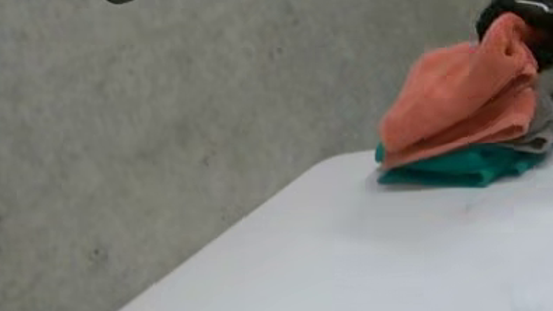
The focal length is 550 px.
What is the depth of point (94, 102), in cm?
69.2
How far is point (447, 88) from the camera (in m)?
0.605
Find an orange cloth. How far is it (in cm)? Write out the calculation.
Location: (466, 93)
Opposite edges: (393, 103), (536, 69)
Apparent span = sqrt((536 - 393)^2 + (103 - 69)^2) = 147 px
Physical span: about 16.8 cm
Depth = focal length * physical span / apparent span = 550 * 16.8 / 147 = 62.9 cm
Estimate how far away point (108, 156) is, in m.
0.695
